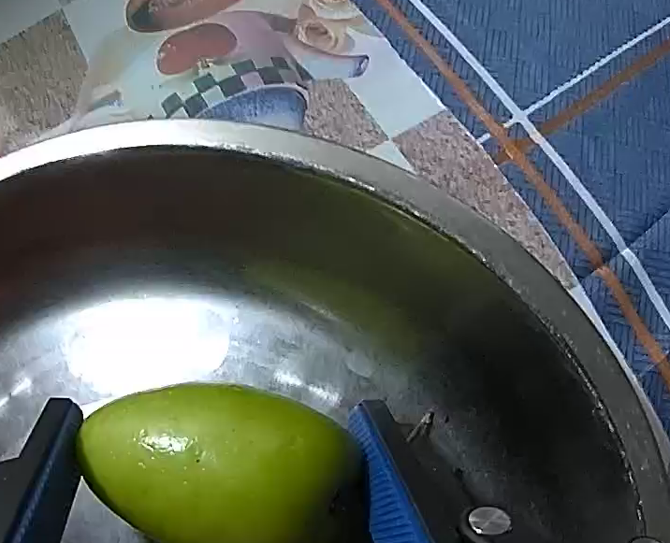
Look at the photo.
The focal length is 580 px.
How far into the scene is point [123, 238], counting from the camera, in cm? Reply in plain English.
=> From the lens, point [123, 238] is about 14.0 centimetres away.
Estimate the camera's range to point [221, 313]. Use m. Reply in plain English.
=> Point [221, 313] has a depth from the camera of 0.145 metres.
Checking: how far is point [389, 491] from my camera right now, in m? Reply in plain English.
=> The distance from the camera to point [389, 491] is 0.096 metres.
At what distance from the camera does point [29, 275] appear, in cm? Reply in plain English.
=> The depth of point [29, 275] is 14.1 centimetres.
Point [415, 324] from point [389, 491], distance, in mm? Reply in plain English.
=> Going straight from point [415, 324] to point [389, 491] covers 44 millimetres.
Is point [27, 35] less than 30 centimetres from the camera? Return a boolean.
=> true
